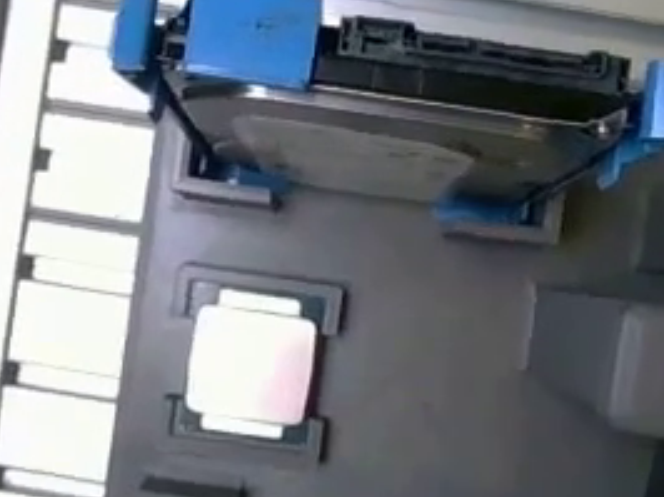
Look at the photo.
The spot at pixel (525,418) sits 35.1 centimeters from the camera.
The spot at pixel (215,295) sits 34.3 centimeters from the camera.
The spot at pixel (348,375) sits 35.1 centimeters from the camera.
